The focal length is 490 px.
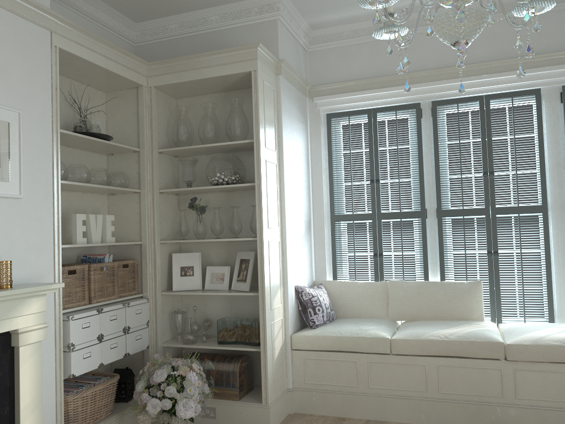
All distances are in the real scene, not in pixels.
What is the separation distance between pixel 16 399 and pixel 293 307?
6.84 ft

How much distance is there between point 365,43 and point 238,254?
2.31 meters

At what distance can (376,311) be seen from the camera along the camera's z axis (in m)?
4.28

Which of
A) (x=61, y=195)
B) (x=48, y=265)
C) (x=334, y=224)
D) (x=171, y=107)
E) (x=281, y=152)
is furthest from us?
(x=334, y=224)

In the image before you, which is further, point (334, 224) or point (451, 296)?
point (334, 224)

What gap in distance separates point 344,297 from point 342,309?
0.11 meters

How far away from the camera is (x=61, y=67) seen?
3417mm

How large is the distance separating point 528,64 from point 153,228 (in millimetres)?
3366

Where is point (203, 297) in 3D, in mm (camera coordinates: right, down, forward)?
(-664, 724, 4131)

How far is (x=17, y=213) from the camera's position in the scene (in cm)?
272

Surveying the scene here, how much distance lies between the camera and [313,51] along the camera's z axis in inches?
186

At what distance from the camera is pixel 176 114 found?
406 centimetres

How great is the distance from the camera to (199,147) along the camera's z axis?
3.83m

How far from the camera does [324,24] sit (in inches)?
178

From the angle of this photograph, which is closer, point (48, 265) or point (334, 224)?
point (48, 265)

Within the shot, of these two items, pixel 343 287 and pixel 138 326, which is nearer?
pixel 138 326

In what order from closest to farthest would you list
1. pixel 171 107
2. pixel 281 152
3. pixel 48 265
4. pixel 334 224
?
pixel 48 265 → pixel 281 152 → pixel 171 107 → pixel 334 224

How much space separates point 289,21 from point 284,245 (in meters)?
1.89

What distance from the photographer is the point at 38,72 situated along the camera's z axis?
2909 mm

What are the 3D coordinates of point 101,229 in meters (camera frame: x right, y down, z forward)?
(-1.31, 0.13, 3.55)

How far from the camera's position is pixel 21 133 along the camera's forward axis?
274 centimetres

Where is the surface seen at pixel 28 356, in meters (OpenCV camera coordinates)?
(-1.33, 0.76, 2.56)

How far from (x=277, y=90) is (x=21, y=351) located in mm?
2601
